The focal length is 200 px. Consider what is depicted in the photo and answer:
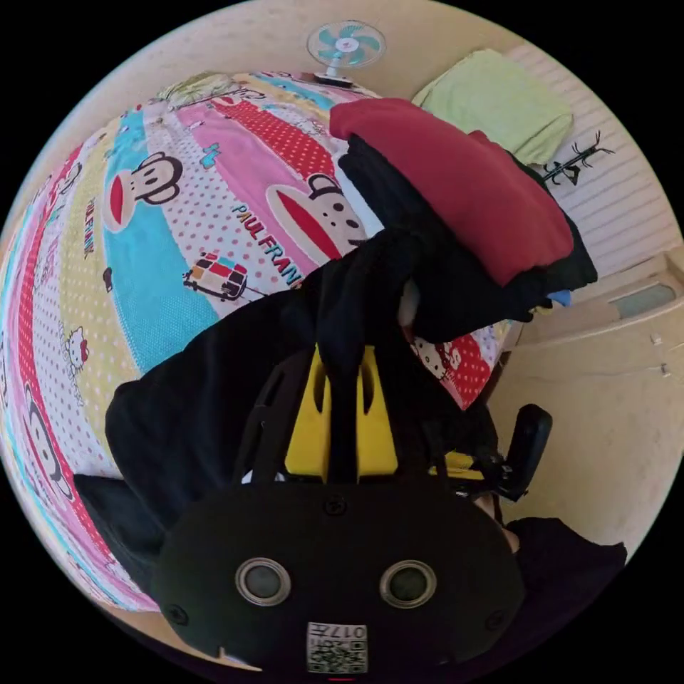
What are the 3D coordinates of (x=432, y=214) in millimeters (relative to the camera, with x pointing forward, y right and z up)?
(179, 95, 146)

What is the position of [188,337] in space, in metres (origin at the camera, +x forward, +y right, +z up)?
(0.187, -0.178, 0.013)

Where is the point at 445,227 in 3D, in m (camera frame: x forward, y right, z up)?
(0.177, 0.107, 0.129)

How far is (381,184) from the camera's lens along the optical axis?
21.0cm

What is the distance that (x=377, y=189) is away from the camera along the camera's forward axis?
0.727 ft

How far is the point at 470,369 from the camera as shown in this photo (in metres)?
0.31

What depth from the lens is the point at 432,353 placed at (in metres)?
0.28

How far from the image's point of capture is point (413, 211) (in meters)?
0.19

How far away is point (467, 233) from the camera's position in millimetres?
166

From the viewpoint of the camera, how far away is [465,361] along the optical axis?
1.007ft

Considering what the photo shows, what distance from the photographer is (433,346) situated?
28.3 centimetres

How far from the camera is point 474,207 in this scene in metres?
0.14
